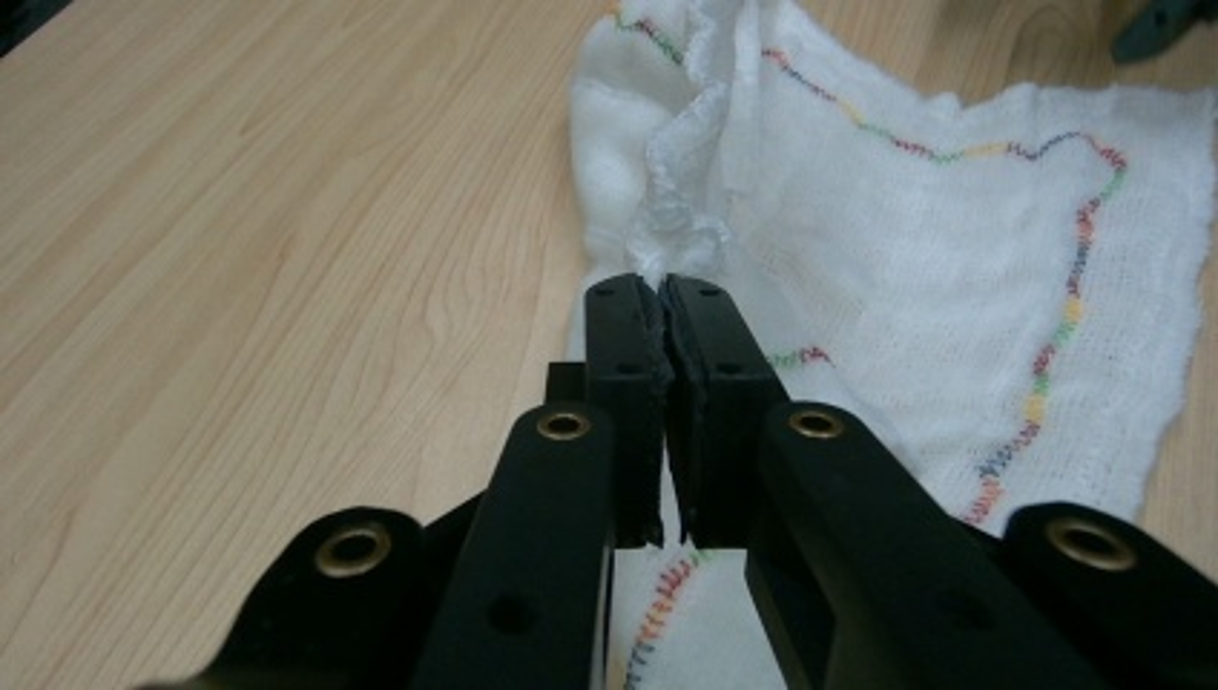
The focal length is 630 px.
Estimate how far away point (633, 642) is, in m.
0.15
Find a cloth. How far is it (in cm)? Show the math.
Pixel: (952, 251)
Edges: (580, 199), (1195, 332)
Span in the image = sqrt((1195 - 580)**2 + (332 - 199)**2) = 629 px
Actual span ~ 18.3 cm
Distance = focal length * actual span / span in the image = 630 * 18.3 / 629 = 18.3 cm
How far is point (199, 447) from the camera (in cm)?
19.8
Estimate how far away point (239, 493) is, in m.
0.19
